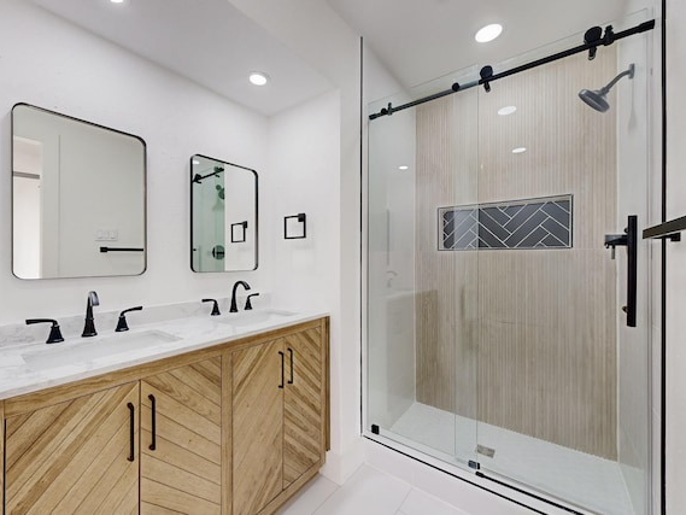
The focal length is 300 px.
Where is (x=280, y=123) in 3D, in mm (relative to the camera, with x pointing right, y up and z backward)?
(-454, 965, -2191)

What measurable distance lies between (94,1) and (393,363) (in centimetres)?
256

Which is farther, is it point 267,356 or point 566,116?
point 566,116

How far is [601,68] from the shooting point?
64.5 inches

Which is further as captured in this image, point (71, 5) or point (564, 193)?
point (564, 193)

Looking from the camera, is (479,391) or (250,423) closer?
(250,423)

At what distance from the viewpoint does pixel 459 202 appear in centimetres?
209

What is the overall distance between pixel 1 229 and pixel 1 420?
2.68 feet

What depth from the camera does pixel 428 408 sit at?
7.42 ft

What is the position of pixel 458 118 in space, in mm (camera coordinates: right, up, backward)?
(770, 922, -2019)

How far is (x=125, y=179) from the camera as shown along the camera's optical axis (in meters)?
1.55

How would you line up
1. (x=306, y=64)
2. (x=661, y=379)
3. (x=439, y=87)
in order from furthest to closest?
(x=439, y=87), (x=306, y=64), (x=661, y=379)

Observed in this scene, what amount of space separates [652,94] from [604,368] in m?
1.50

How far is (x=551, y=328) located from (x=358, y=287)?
1.29 meters

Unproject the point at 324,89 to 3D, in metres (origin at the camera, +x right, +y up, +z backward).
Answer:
(-0.11, 1.05, -1.90)

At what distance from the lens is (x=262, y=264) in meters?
2.23

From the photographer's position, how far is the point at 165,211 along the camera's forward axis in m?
1.71

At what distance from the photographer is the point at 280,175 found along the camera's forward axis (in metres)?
2.19

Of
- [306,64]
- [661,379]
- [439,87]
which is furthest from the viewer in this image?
[439,87]

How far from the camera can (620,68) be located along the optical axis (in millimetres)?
1565

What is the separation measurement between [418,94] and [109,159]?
1867mm

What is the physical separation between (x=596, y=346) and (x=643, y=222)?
0.86m

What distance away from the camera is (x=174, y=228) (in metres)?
1.75
